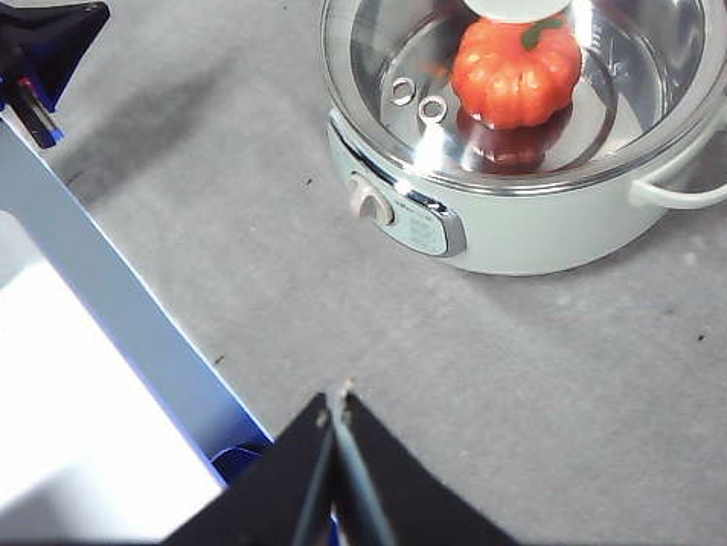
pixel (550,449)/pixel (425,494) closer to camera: pixel (425,494)
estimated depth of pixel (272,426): 0.48 m
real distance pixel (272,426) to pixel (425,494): 0.40 m
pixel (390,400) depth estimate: 0.48 m
